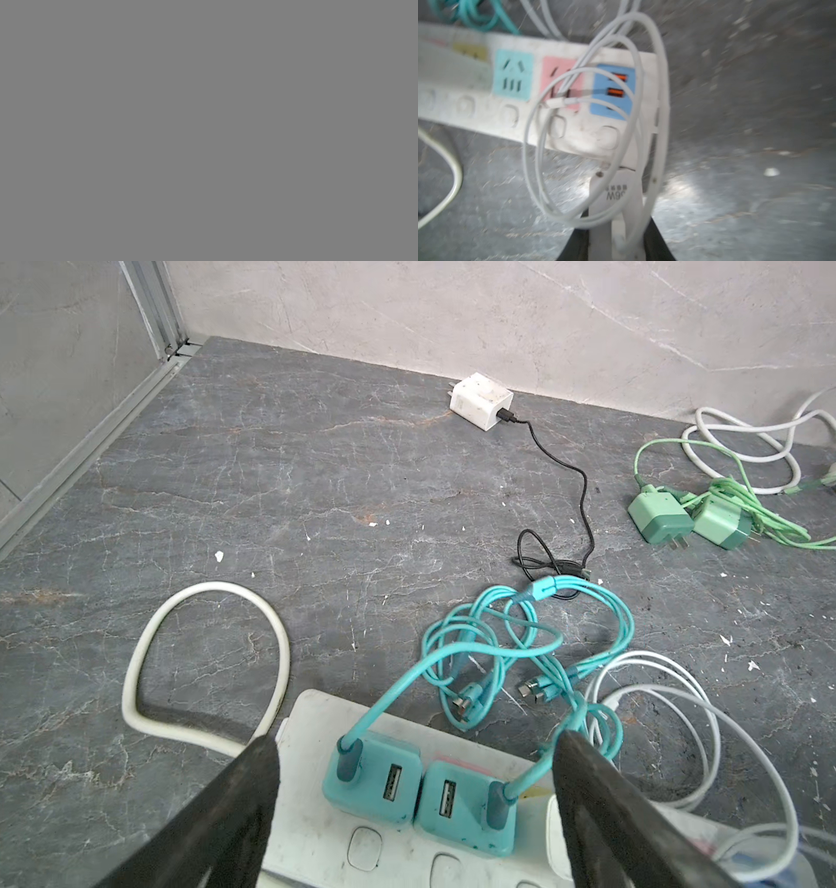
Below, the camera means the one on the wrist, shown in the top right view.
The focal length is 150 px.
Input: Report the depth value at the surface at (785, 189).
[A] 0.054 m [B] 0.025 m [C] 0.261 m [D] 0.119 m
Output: [D] 0.119 m
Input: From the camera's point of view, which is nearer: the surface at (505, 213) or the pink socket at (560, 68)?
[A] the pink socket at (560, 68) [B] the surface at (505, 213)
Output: [A] the pink socket at (560, 68)
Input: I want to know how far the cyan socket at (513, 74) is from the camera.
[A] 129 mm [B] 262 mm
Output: [A] 129 mm
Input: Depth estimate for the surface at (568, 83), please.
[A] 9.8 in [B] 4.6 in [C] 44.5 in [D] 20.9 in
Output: [B] 4.6 in
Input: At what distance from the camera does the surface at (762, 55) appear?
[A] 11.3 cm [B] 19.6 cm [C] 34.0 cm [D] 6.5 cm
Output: [A] 11.3 cm
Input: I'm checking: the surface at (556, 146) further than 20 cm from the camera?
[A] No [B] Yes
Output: [A] No
